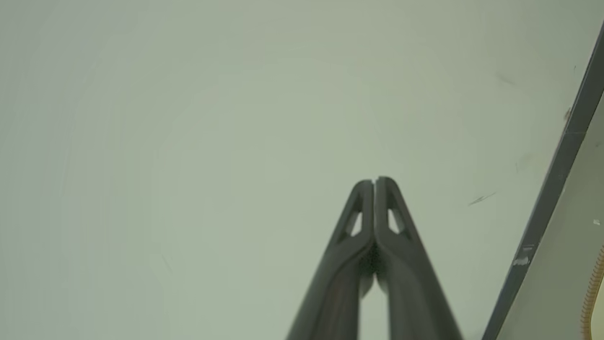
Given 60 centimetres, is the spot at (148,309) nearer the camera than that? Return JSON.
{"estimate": false}
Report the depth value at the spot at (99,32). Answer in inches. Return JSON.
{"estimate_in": 19.3}
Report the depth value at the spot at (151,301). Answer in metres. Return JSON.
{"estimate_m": 0.803}
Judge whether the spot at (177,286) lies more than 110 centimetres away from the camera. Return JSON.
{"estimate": false}
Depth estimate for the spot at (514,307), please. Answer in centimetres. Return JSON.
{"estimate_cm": 83.8}
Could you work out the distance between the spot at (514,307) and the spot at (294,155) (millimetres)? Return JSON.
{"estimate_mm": 707}
